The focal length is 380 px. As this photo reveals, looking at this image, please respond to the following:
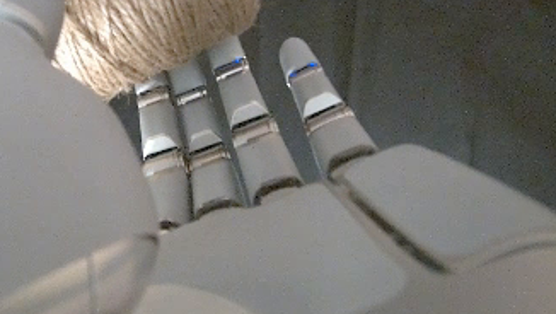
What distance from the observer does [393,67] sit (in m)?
0.430

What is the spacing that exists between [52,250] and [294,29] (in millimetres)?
428

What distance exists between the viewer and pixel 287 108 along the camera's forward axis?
0.438 meters

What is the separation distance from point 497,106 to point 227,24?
14.29 inches

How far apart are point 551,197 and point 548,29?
0.140m

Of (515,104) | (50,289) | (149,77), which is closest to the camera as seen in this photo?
(50,289)

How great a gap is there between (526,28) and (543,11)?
0.066ft

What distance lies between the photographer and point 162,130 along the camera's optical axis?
12.5 cm

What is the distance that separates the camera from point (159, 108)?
129mm

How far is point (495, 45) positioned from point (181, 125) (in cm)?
38.5

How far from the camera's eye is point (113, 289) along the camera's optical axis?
4.6cm

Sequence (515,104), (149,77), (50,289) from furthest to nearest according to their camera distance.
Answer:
(515,104) > (149,77) > (50,289)

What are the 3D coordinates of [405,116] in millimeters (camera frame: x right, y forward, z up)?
(117, 427, 39)

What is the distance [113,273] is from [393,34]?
16.89 inches

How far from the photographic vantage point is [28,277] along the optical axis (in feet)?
0.127

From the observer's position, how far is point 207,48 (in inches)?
5.05

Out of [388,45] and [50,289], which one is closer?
[50,289]

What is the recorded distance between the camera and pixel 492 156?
0.419m

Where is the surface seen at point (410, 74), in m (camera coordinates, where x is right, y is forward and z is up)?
(0.123, 0.429, 0.078)

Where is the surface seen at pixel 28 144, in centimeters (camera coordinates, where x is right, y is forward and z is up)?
(-3.4, 4.5, 0.1)

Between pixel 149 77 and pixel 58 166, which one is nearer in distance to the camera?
pixel 58 166

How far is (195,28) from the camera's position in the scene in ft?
0.382

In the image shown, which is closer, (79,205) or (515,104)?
(79,205)
